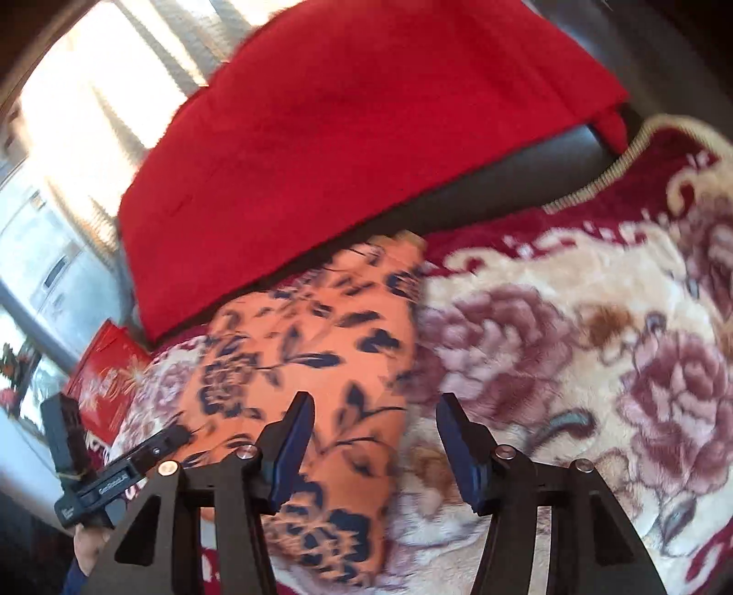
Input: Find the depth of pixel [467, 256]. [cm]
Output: Looks like 30.2 centimetres.
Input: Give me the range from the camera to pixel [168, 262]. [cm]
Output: Pixel [168, 262] sits about 56.5 centimetres away.
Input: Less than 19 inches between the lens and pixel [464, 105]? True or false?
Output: true
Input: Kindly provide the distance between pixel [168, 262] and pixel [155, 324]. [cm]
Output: They're about 23.5 centimetres apart.
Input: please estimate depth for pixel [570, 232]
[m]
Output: I'd estimate 0.252 metres.
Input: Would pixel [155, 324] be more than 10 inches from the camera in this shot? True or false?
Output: true
